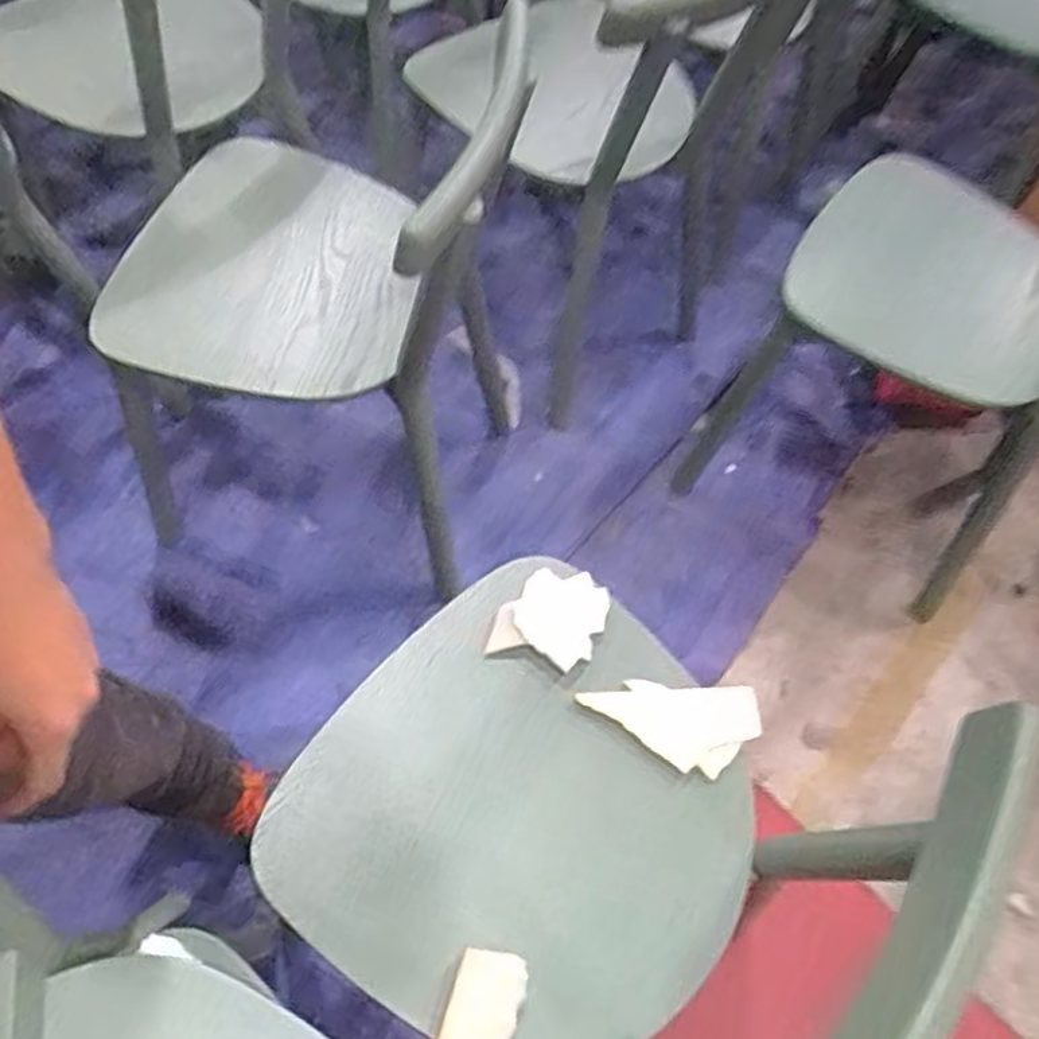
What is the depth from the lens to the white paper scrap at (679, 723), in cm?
85.0
